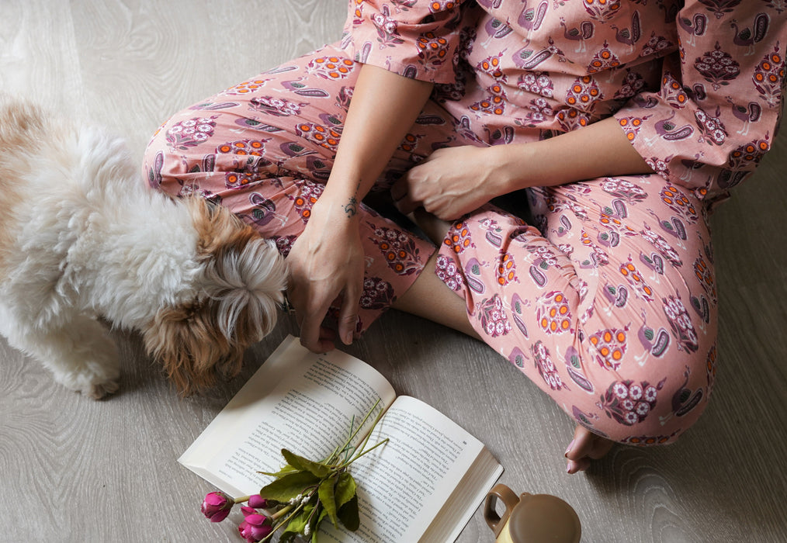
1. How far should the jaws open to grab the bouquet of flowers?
85 mm
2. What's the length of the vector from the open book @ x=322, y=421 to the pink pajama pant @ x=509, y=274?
219 mm
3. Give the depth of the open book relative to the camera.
811 mm
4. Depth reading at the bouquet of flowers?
765 mm
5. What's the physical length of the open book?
253 mm
